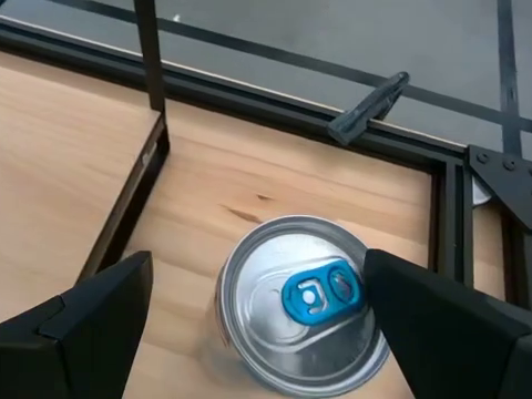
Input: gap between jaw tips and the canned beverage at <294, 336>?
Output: 0.9 inches
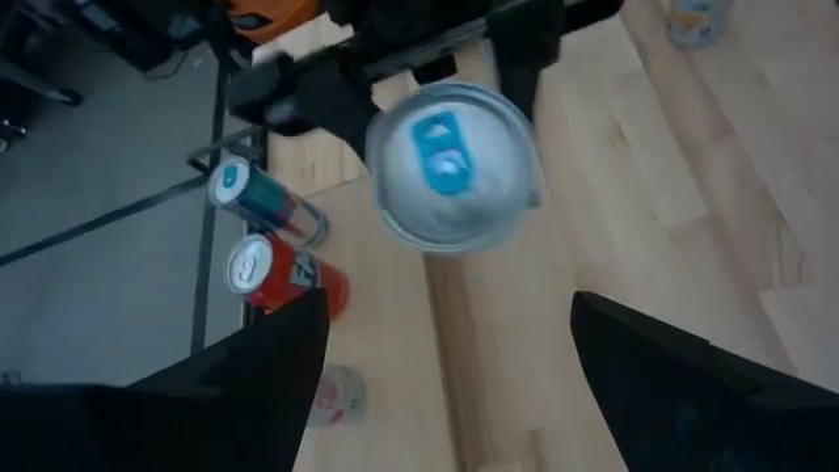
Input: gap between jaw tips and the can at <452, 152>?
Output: 1.9 inches
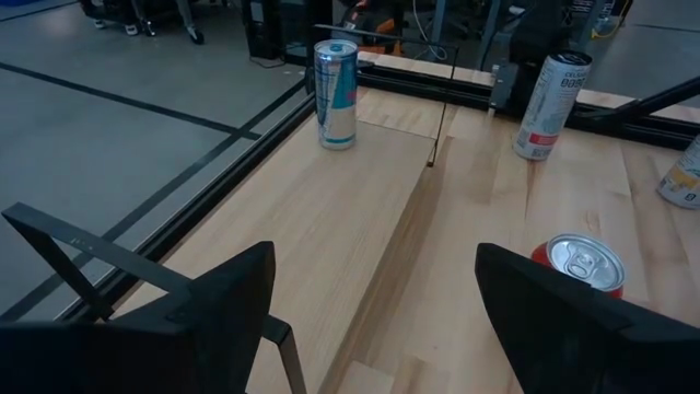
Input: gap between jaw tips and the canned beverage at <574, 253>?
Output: 9.1 inches
